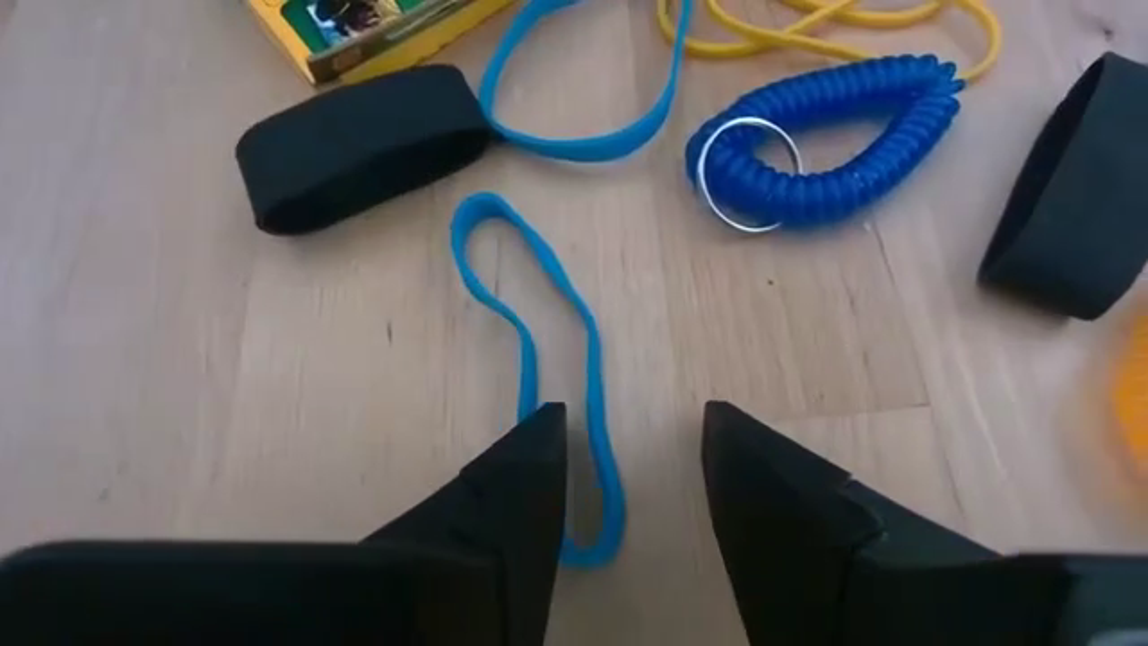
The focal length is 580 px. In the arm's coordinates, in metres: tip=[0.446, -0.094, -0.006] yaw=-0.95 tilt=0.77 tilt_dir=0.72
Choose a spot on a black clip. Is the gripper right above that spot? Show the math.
Black clip: at (365, 146)
Where the gripper would land: (633, 435)
Error right in the image ≈ -0.055 m
Error up in the image ≈ 0.060 m
Image right, in the arm's axes = (cos(yaw), sin(yaw)) = (cos(-0.95), sin(-0.95)) = (0.582, -0.813)
Image up, in the arm's axes = (-sin(yaw), cos(yaw)) = (0.813, 0.582)
Move = error right · image right + error up · image up = -0.055 · (0.582, -0.813) + 0.060 · (0.813, 0.582) = (0.017, 0.080) m
New position = tip + move = (0.446, -0.094) + (0.017, 0.080) = (0.463, -0.014) m
Length of the move = √(0.017² + 0.080²) = 0.082 m
Lined up (within 0.02 m)? 0.082 ≥ 0.02, so no
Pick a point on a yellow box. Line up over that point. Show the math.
Yellow box: at (368, 27)
Where the gripper would land: (633, 435)
Error right in the image ≈ -0.061 m
Error up in the image ≈ 0.102 m
Image right, in the arm's axes = (cos(yaw), sin(yaw)) = (cos(-0.95), sin(-0.95)) = (0.582, -0.813)
Image up, in the arm's axes = (-sin(yaw), cos(yaw)) = (0.813, 0.582)
Move = error right · image right + error up · image up = -0.061 · (0.582, -0.813) + 0.102 · (0.813, 0.582) = (0.047, 0.109) m
New position = tip + move = (0.446, -0.094) + (0.047, 0.109) = (0.493, 0.015) m
Length of the move = √(0.047² + 0.109²) = 0.119 m
Lined up to begin with (within 0.02 m)? 0.119 ≥ 0.02, so no
